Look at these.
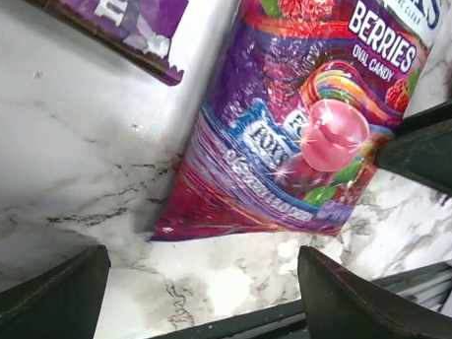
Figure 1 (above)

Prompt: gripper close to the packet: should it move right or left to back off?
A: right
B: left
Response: B: left

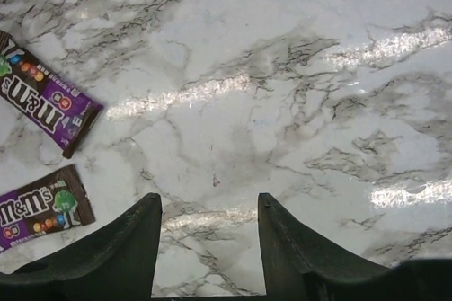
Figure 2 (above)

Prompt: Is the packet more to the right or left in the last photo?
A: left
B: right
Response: A: left

